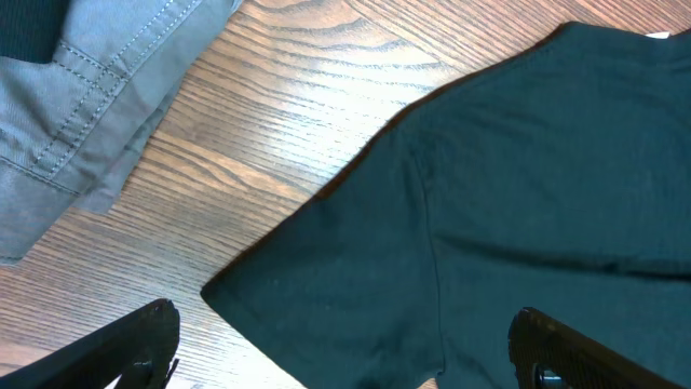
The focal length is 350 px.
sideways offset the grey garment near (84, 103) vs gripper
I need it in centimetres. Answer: Left 11.9 centimetres
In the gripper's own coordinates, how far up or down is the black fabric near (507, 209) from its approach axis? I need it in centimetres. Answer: Down 6.4 centimetres
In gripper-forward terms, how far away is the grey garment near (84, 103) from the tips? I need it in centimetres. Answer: Approx. 9.0 centimetres
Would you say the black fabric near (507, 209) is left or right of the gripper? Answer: Right
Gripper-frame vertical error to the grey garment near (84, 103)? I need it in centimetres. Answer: Up 4.0 centimetres
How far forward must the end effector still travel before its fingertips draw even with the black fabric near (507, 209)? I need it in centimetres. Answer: Approx. 18.2 centimetres
